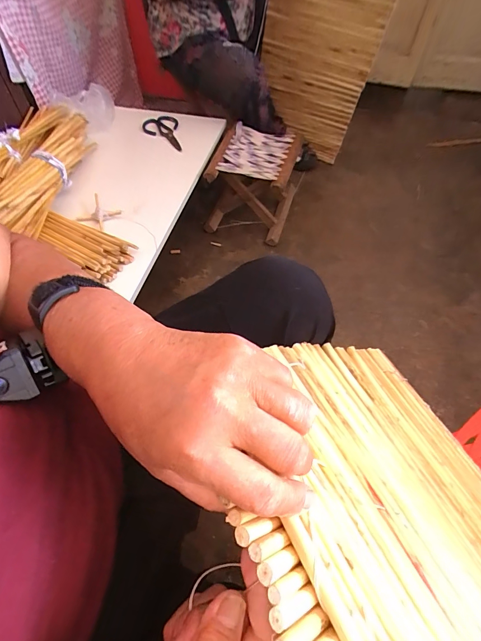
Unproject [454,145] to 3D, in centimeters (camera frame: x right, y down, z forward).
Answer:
(84.0, -68.1, 137.7)

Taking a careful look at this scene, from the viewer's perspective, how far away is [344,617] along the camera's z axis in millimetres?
147

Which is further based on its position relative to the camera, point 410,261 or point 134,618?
point 410,261

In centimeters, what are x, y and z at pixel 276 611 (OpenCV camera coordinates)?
(1.6, 13.2, 14.1)

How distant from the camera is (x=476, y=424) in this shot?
465mm

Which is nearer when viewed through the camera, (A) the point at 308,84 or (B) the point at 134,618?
(B) the point at 134,618

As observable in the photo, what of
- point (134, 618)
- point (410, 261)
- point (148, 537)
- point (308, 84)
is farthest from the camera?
point (308, 84)

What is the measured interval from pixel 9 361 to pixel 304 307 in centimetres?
25.0

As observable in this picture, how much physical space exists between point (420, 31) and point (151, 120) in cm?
116.4

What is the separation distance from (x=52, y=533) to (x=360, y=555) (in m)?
0.18

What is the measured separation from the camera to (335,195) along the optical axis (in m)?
1.16

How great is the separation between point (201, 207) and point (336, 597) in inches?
43.34

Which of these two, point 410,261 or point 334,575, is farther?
point 410,261

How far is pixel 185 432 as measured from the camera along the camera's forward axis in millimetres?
139

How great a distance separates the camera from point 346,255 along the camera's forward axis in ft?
3.31

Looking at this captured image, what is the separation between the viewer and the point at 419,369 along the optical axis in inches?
31.37

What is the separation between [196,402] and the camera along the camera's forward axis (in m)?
0.14

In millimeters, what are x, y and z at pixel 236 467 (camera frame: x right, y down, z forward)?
(-2, 66, 144)

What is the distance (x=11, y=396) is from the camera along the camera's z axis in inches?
7.64

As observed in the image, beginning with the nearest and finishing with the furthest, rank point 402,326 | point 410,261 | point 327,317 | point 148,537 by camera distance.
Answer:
point 148,537
point 327,317
point 402,326
point 410,261

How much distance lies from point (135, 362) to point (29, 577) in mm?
128

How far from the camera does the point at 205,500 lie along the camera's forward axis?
17.2cm

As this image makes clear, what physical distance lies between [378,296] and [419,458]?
0.65 metres
